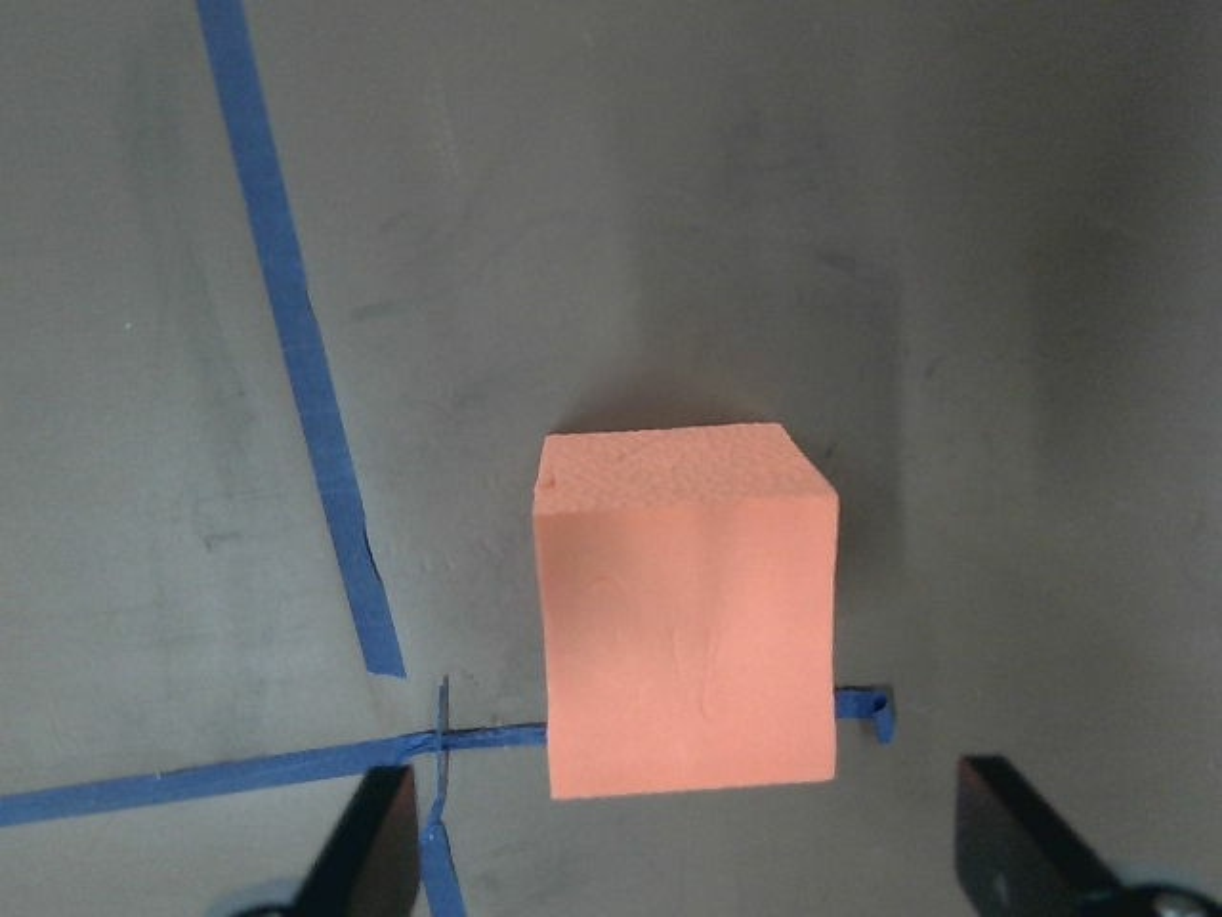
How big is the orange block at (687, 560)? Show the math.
Physical size ≈ 8.1 cm
Opposite edges: (680, 430), (702, 788)
Apparent size = √((702 - 680)² + (788 - 430)²) = 359 px
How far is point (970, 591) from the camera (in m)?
0.239
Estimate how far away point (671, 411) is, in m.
0.223
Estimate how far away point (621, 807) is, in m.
0.255
